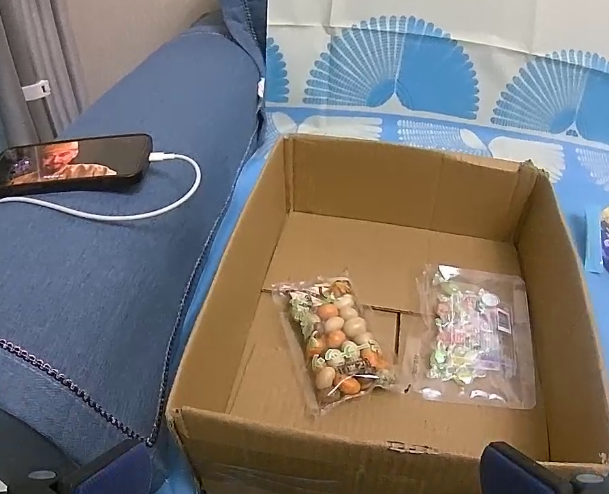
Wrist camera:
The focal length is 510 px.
How far off is point (422, 370) from whoever took this picture? No need to be exact.
It's 16 inches away.

distance camera point (595, 358)
No need to be exact.
Roughly 12 inches.

Let me check the distance from point (262, 155) to point (520, 409). No need to be exact.
Roughly 20 inches in a straight line.

What's the distance to point (520, 409) from the camera position? No need to be exact.
It's roughly 15 inches from the lens.

How far away from the viewer does point (370, 157) sit? No need to be exact.
21 inches, roughly.

distance from camera to point (262, 155)? No need to be exact.
Around 29 inches.

Tell me if point (458, 485) is farther away than point (172, 57).
no

Report the point-to-point distance between point (172, 57) and point (458, 485). No need to be exact.
25 inches or so.

